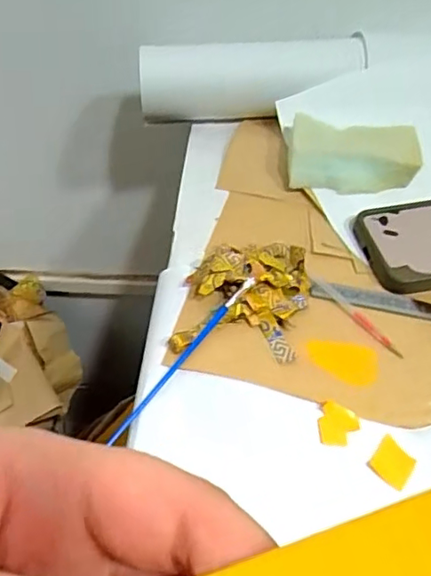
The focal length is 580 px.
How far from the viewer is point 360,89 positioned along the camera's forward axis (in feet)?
1.694

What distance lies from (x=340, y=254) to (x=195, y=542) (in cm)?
34.1

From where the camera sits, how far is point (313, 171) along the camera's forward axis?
18.73 inches

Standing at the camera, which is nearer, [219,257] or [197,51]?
[219,257]

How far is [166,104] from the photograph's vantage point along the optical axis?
0.537 metres

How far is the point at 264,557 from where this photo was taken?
0.374 feet

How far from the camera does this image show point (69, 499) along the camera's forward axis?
12.8 cm

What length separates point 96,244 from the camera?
2.709 ft

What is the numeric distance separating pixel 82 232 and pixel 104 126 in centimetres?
20.4

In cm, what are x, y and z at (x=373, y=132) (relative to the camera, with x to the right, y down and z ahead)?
(13.0, -12.8, 47.5)

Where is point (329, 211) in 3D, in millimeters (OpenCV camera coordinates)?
(93, -63, 474)

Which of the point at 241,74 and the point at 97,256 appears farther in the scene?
the point at 97,256

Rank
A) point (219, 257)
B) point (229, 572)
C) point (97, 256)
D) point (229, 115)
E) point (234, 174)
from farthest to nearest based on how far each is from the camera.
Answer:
point (97, 256) → point (229, 115) → point (234, 174) → point (219, 257) → point (229, 572)

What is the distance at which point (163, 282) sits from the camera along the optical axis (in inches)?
16.70

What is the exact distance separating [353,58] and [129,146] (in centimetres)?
28.6

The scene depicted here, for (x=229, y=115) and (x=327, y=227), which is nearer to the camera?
(x=327, y=227)

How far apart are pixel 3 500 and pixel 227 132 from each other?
471 millimetres

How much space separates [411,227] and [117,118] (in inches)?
14.00

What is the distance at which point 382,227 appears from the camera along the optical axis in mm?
446

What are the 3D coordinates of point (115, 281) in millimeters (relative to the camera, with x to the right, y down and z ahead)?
(-148, -10, 860)

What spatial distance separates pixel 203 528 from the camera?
4.85 inches

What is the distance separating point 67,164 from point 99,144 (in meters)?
0.061

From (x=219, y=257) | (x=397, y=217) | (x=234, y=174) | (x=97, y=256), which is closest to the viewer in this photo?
(x=219, y=257)
